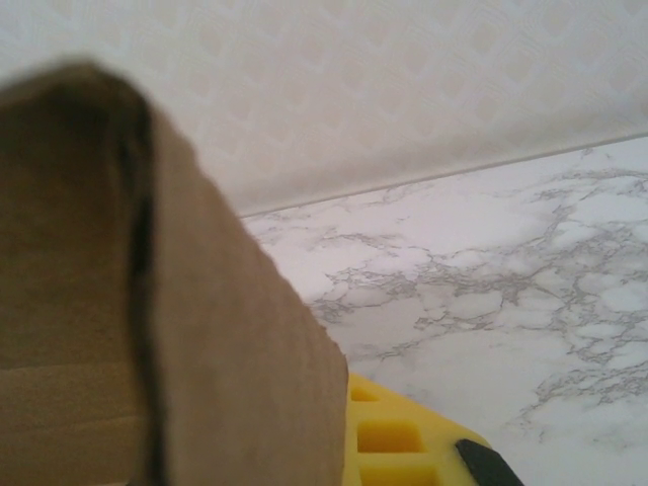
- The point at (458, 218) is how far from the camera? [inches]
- 14.7 in.
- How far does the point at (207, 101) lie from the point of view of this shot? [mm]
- 433 mm.
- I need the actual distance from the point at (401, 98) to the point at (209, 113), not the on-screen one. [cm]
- 21.1 cm.
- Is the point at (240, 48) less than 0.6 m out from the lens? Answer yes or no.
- Yes.
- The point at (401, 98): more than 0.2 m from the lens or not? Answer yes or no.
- Yes.
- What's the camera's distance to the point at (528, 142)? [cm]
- 43.7 cm.
